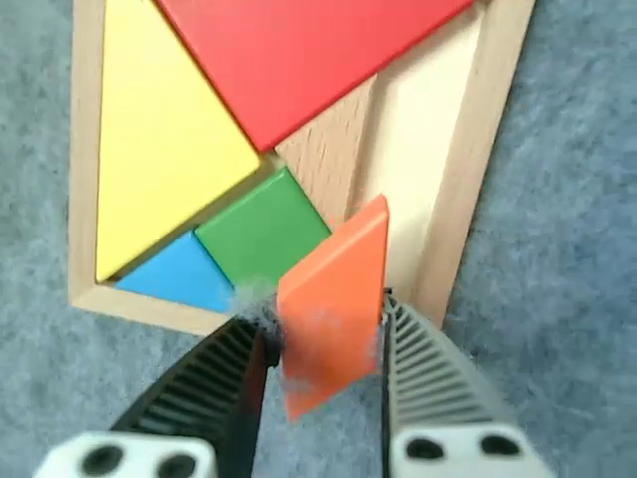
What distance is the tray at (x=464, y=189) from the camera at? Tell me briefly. About 12.7cm.
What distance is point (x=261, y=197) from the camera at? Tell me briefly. About 13.1cm.
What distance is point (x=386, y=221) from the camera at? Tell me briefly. About 10.1cm.
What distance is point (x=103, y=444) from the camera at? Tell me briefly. About 7.3cm.
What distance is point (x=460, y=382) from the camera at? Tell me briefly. About 8.9cm.
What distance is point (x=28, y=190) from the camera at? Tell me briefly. About 15.1cm.
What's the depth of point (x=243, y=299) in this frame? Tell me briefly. The camera is 11.7cm from point (x=243, y=299).
